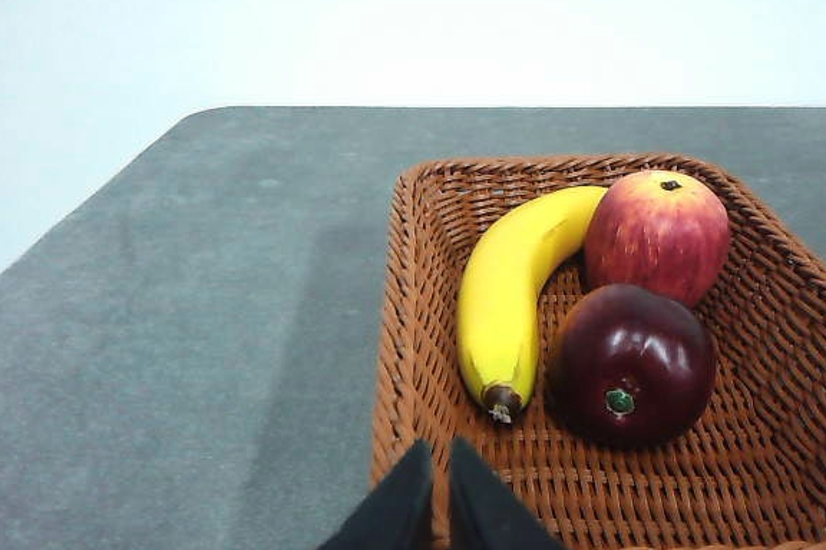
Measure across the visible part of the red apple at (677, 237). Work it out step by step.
True size ≈ 6.6 cm
Edges: (592, 221), (727, 247)
Apparent size = √((727 − 592)² + (247 − 221)²) = 137 px
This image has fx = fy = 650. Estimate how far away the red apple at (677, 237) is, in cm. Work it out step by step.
Distance from the camera = focal length × true size / apparent size = 650 × 6.6 / 137 = 31.3 cm
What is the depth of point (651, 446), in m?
0.254
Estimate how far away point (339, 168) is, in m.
0.554
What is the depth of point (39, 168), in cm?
73.9
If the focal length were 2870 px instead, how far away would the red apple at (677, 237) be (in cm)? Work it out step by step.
Distance from the camera = focal length × true size / apparent size = 2870 × 6.6 / 137 = 138.3 cm
